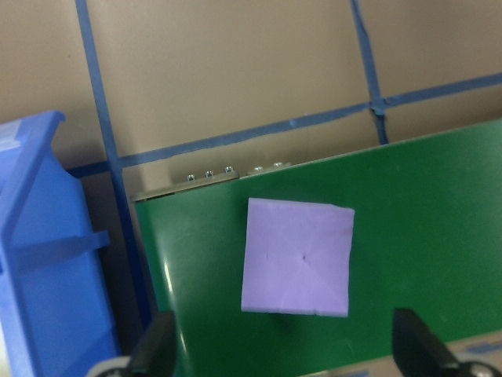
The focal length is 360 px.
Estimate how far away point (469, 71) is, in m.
0.322
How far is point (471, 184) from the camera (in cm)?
25.5
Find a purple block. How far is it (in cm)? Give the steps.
Pixel: (297, 256)
Edge pixels: (294, 313), (301, 202)
Apparent size = √((301 − 294)² + (313 − 202)²) = 111 px
True size ≈ 7.5 cm
Distance = focal length × true size / apparent size = 360 × 7.5 / 111 = 24.3 cm
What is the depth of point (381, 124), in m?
0.325
